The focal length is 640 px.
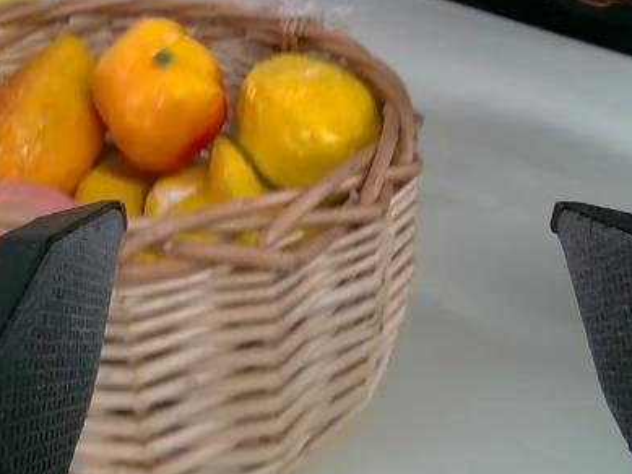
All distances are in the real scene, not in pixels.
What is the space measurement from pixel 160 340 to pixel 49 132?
0.433 feet

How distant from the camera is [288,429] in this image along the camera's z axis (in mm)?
196

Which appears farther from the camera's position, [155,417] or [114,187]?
[114,187]

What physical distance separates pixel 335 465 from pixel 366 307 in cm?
6.7

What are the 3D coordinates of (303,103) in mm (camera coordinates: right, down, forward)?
(-5, -49, 229)

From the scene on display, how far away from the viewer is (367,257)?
0.18 meters

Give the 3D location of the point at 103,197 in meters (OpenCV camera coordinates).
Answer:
(-0.085, -0.016, 0.253)

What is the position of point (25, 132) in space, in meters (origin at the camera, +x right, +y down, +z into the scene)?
(-0.113, -0.041, 0.240)

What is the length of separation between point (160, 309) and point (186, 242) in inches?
0.69

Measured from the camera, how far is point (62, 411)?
7.7cm

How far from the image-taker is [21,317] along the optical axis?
2.62 inches

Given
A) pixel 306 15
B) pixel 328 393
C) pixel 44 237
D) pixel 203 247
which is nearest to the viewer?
pixel 44 237

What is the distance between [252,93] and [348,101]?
0.04 meters

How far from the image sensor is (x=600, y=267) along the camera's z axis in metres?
0.09

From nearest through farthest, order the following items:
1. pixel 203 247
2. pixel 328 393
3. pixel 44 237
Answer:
1. pixel 44 237
2. pixel 203 247
3. pixel 328 393

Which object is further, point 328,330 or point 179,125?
point 179,125

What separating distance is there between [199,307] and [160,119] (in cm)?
11.0

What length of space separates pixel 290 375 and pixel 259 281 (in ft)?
0.12

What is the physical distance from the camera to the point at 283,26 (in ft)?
0.91

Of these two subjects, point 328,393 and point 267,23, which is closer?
point 328,393

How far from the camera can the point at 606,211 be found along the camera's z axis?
3.79 inches

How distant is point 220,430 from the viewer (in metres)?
0.18

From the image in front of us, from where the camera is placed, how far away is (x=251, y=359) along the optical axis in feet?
0.55
